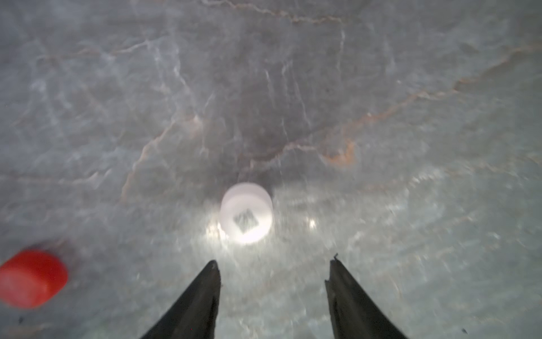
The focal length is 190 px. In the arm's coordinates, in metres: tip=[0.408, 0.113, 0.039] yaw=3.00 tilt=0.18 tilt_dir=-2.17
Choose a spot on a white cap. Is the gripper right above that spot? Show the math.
White cap: at (246, 213)
Spot straight below the gripper: (270, 239)
Error right in the image ≈ -0.014 m
Error up in the image ≈ 0.025 m
Image right, in the arm's axes = (cos(yaw), sin(yaw)) = (cos(3.00), sin(3.00)) = (-0.990, 0.141)
Image up, in the arm's axes = (-sin(yaw), cos(yaw)) = (-0.141, -0.990)
Move = error right × image right + error up × image up = -0.014 × (-0.990, 0.141) + 0.025 × (-0.141, -0.990) = (0.010, -0.027) m
Goal = tip + move = (0.408, 0.113) + (0.010, -0.027) = (0.418, 0.086) m
Length of the move = √(0.010² + (-0.027)²) = 0.029 m
Lined up (within 0.02 m)? 0.029 ≥ 0.02, so no
